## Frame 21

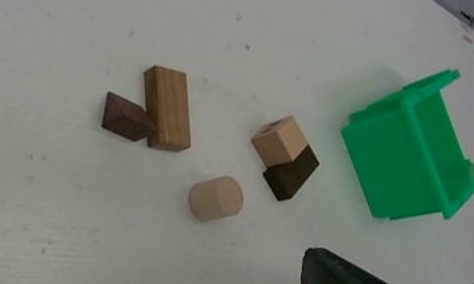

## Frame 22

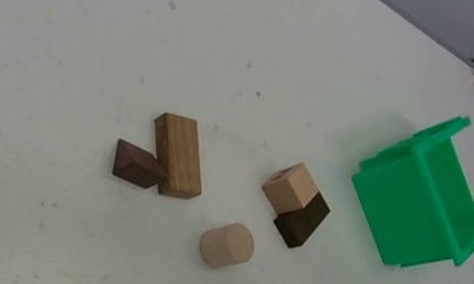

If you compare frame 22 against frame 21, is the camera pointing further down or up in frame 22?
Up
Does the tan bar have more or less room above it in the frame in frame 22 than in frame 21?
More
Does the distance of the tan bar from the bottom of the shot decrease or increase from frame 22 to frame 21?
Increase
